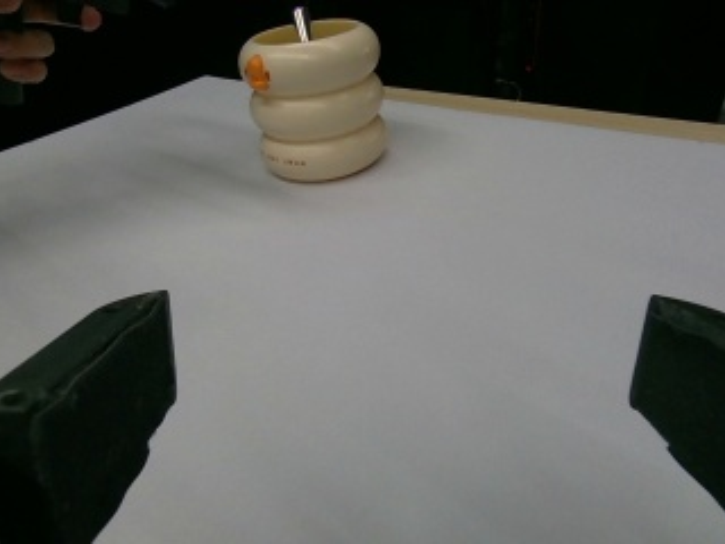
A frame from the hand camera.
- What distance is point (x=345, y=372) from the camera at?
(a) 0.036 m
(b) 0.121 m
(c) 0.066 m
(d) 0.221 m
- (d)
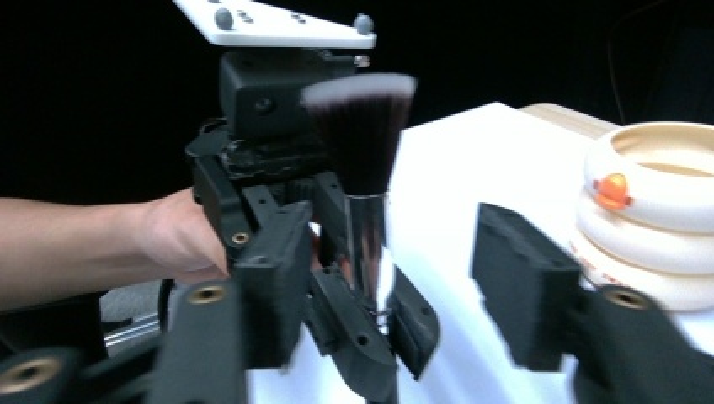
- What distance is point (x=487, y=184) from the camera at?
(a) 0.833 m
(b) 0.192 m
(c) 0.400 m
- (c)
